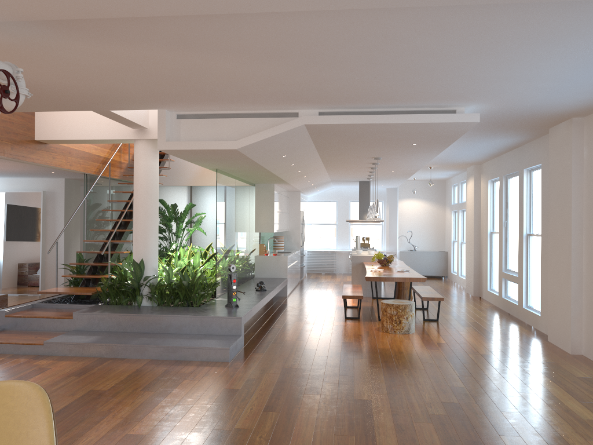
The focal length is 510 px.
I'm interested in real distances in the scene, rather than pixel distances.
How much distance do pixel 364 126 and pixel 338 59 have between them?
1.76 metres

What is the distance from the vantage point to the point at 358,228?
1534 centimetres

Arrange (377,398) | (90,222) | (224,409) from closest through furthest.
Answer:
(224,409) → (377,398) → (90,222)

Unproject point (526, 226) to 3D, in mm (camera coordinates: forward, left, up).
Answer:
(7891, -3537, -58)

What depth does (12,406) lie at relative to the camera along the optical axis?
2316 mm

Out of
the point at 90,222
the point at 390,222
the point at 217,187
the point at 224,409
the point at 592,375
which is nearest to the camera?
the point at 224,409

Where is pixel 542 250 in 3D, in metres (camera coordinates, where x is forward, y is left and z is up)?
(7.11, -3.40, -0.39)

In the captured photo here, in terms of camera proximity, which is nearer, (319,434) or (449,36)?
(449,36)

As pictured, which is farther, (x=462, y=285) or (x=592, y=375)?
(x=462, y=285)

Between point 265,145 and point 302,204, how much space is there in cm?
741

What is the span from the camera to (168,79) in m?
4.42

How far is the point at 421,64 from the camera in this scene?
3.96m

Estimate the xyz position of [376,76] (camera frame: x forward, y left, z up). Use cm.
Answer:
(430, -67, 122)

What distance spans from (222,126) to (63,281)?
646 cm

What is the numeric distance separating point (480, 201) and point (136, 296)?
7200 mm

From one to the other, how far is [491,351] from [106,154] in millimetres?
6909

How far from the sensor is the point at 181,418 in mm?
3873

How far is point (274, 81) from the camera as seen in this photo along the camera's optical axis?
448 centimetres

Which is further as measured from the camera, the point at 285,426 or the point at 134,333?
the point at 134,333

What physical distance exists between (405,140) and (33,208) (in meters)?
7.71

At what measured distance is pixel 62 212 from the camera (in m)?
10.3

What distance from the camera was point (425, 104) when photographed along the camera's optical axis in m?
5.26

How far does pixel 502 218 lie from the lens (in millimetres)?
8974
